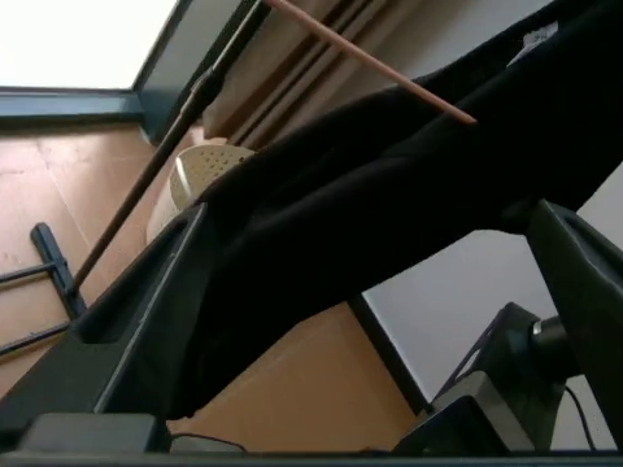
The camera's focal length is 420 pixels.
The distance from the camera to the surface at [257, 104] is one hundred forty-nine centimetres.
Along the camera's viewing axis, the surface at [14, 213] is one hundred sixteen centimetres out.
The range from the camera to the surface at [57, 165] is one hundred thirty centimetres.
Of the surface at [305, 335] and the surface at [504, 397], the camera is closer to the surface at [504, 397].
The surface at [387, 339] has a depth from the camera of one hundred sixty-five centimetres.
